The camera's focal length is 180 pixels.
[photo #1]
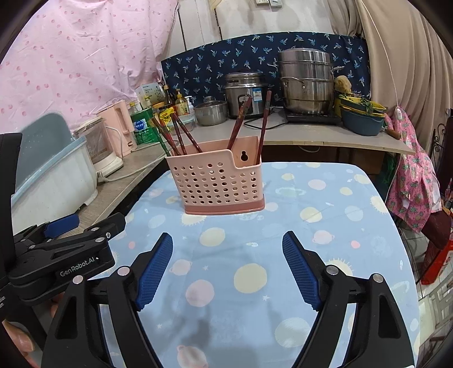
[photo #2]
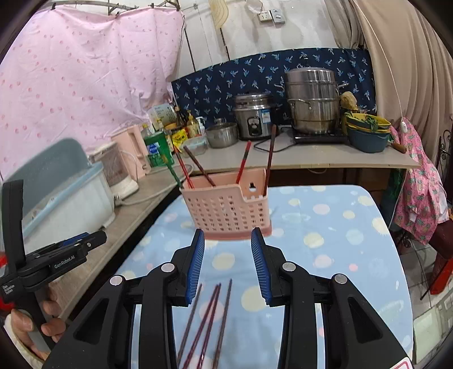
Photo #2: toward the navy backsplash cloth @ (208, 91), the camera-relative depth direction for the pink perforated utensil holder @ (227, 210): farther
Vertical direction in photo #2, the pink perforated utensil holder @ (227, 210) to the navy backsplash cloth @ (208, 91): up.
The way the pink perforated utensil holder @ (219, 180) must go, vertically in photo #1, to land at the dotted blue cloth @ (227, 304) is down.
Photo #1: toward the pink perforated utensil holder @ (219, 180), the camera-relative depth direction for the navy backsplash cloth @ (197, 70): closer
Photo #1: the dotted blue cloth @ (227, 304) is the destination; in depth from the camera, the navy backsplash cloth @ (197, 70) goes closer
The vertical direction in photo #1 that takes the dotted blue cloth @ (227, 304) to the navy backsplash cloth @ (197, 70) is up.
